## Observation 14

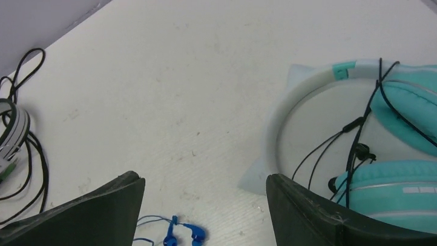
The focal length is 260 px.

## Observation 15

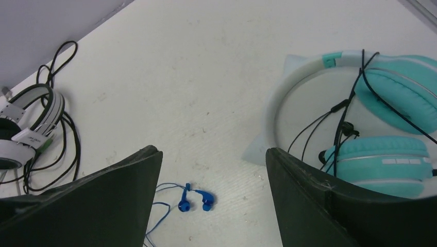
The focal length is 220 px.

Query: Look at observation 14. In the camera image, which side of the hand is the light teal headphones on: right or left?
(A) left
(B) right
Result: (B)
